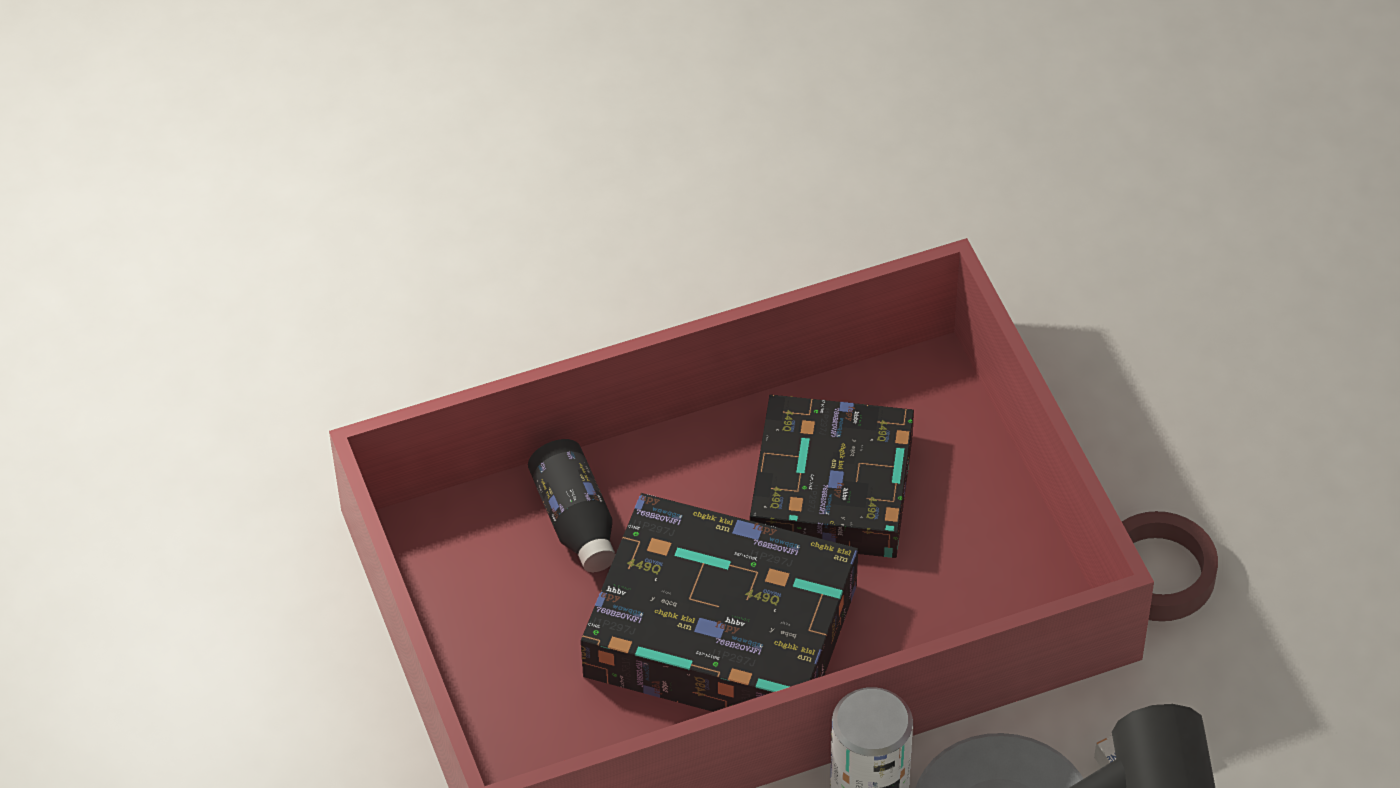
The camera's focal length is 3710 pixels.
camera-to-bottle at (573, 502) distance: 3.24 meters
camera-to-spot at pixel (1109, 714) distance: 3.17 meters
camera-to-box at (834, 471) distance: 3.27 meters
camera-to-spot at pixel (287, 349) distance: 3.42 meters
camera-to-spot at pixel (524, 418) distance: 3.28 meters
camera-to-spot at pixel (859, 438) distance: 3.29 meters
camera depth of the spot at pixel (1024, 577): 3.25 meters
